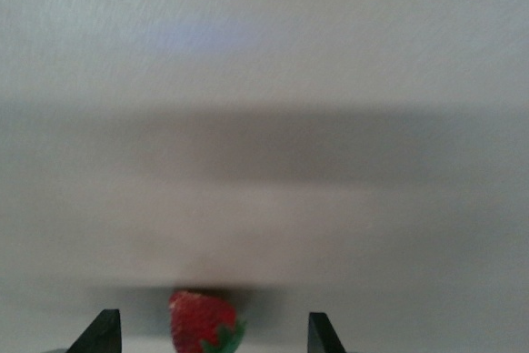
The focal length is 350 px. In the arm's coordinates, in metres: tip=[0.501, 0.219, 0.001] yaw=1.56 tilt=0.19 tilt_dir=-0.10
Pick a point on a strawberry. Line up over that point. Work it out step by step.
Strawberry: pixel (206, 328)
Going straight down, the gripper lands at: (217, 321)
Error right in the image ≈ -0.003 m
Error up in the image ≈ 0.008 m
Image right, in the arm's axes = (cos(yaw), sin(yaw)) = (cos(1.56), sin(1.56)) = (0.011, 1.000)
Image up, in the arm's axes = (-sin(yaw), cos(yaw)) = (-1.000, 0.011)
Move = error right × image right + error up × image up = -0.003 × (0.011, 1.000) + 0.008 × (-1.000, 0.011) = (-0.008, -0.003) m
Goal = tip + move = (0.501, 0.219) + (-0.008, -0.003) = (0.493, 0.216) m
Length of the move = √((-0.008)² + (-0.003)²) = 0.009 m
Lined up to begin with (within 0.02 m)? 0.009 < 0.02, so yes
